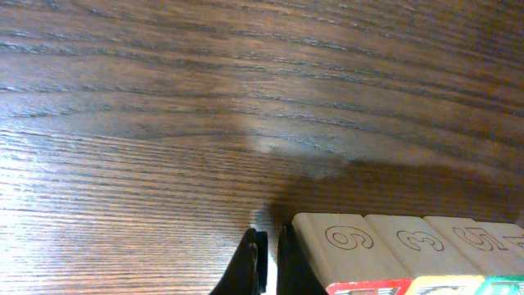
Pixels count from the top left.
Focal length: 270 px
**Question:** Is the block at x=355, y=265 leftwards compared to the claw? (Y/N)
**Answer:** N

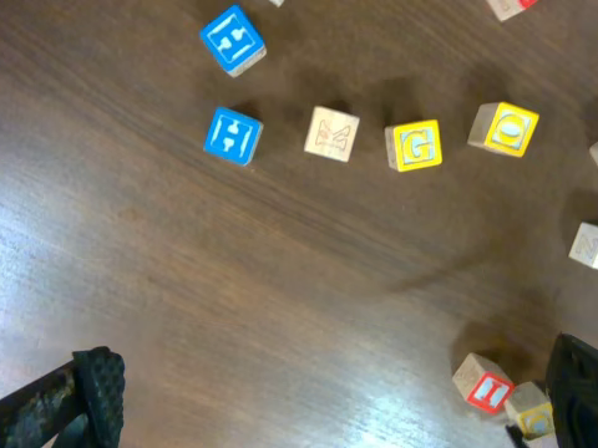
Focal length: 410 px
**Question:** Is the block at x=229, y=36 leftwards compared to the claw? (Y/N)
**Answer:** Y

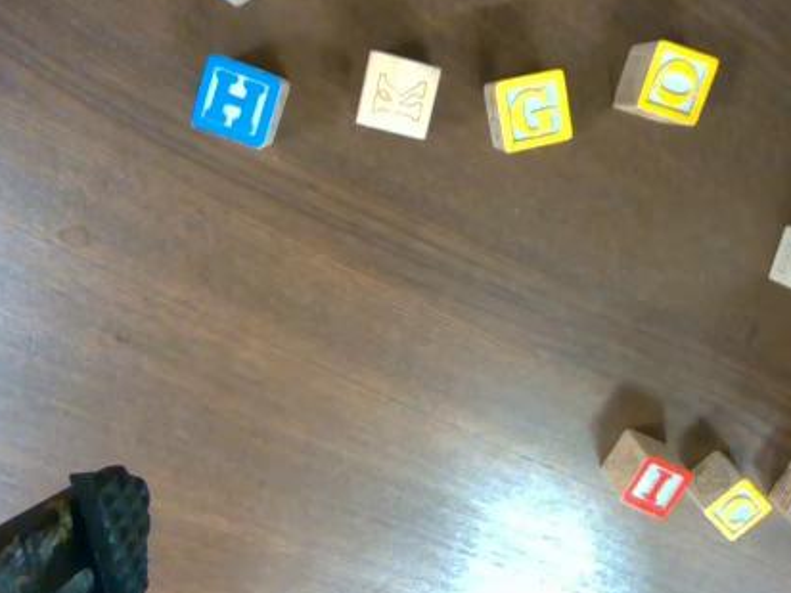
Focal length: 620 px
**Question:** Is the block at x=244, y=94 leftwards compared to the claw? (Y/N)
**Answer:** Y

